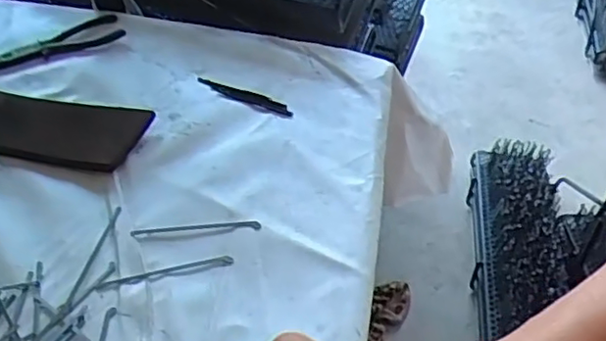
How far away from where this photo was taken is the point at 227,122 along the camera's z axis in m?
0.672

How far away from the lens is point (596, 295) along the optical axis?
288mm

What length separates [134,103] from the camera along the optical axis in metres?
0.689

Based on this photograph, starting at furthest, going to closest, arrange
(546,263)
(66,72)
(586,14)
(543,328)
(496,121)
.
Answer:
1. (586,14)
2. (496,121)
3. (546,263)
4. (66,72)
5. (543,328)

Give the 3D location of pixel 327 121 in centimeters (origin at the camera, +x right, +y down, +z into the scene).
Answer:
(2.5, -5.2, 66.4)

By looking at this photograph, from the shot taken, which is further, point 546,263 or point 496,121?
point 496,121

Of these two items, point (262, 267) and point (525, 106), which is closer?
point (262, 267)

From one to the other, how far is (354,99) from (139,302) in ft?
1.056

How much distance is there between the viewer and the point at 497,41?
74.08 inches

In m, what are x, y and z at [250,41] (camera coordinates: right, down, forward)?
(-0.065, -0.160, 0.790)

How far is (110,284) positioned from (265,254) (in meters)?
0.128

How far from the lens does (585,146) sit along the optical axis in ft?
4.696

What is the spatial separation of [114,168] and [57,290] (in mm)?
135

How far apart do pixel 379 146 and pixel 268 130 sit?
0.116 meters

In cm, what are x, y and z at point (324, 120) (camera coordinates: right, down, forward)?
(2.2, -5.3, 66.6)

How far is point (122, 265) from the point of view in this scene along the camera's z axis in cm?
53.1

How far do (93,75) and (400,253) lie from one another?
71.4 centimetres

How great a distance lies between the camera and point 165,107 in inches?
26.93

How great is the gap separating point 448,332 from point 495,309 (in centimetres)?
10.8

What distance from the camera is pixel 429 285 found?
1186 mm

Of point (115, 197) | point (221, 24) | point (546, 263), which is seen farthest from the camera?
point (546, 263)

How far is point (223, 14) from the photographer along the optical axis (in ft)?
2.659

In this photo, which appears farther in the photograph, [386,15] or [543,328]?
[386,15]
